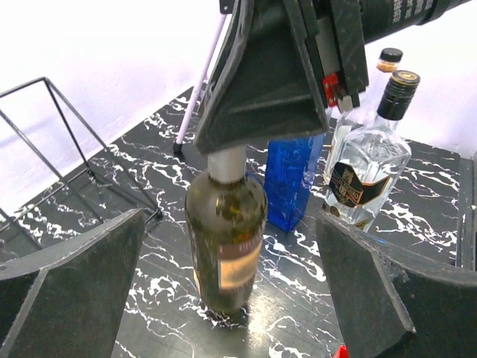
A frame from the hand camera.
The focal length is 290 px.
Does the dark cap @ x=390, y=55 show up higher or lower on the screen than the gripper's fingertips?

higher

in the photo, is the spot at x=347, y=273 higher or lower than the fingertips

lower

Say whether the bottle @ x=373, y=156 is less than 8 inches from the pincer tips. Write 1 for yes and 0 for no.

0

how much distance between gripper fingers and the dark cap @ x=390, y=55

15.2 inches

